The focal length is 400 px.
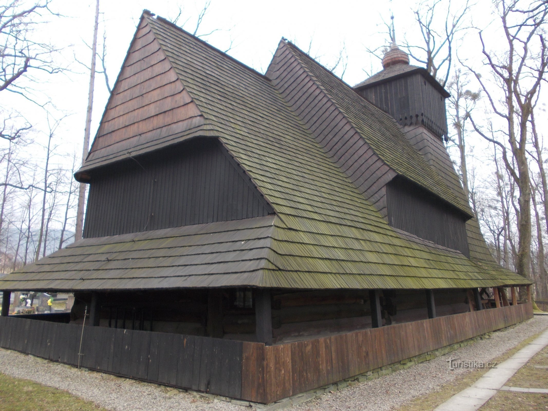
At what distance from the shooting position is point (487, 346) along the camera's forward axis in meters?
10.8

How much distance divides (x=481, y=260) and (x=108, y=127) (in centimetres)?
1380

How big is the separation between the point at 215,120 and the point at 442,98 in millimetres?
14846

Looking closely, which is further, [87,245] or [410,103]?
[410,103]

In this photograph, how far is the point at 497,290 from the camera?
48.3 ft

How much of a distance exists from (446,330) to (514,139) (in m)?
14.8

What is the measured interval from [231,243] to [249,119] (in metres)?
4.12

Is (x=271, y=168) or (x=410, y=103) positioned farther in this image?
(x=410, y=103)

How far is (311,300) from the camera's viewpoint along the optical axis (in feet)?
24.3

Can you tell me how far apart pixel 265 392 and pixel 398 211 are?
6.80 metres

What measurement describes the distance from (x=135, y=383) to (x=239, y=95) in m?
6.93

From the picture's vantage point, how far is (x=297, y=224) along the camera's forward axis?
6598 millimetres

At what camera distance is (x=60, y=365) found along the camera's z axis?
24.9 ft

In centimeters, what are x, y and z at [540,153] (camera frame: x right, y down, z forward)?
(1856, -361, 2786)

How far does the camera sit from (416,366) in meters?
8.22

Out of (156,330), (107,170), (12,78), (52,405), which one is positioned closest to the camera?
(52,405)

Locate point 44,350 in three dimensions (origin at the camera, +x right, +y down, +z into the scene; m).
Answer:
(-4.65, 2.93, 8.09)

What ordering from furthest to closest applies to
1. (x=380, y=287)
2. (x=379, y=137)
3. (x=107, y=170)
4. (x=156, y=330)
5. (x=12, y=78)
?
(x=12, y=78), (x=379, y=137), (x=107, y=170), (x=156, y=330), (x=380, y=287)

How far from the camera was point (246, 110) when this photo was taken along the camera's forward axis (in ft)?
31.8

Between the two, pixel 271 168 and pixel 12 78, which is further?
pixel 12 78

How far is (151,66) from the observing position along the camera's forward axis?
959cm

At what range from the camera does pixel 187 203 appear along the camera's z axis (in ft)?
26.1

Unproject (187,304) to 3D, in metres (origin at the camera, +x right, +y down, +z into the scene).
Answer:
(-1.64, 1.87, 7.57)
